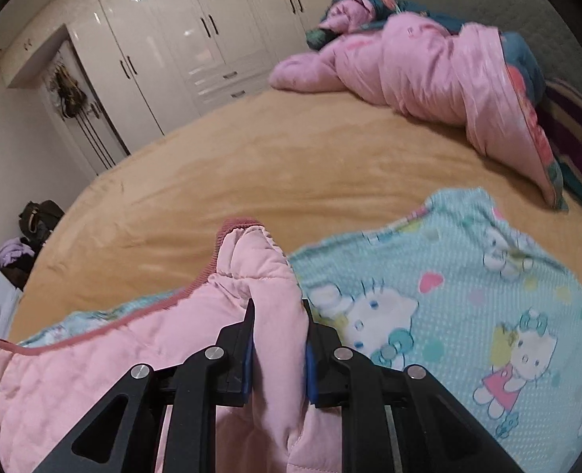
So how far away from us is the crumpled pink duvet located at 419,72 in this picture?
A: 35.9cm
B: 93.7cm
C: 58.0cm
D: 151.4cm
A
Which one is more in the foreground, the spot at 463,141 or the spot at 95,133?
A: the spot at 95,133
B: the spot at 463,141
B
hey which is further back, the spot at 149,302 or the spot at 388,175
A: the spot at 388,175
B: the spot at 149,302
A
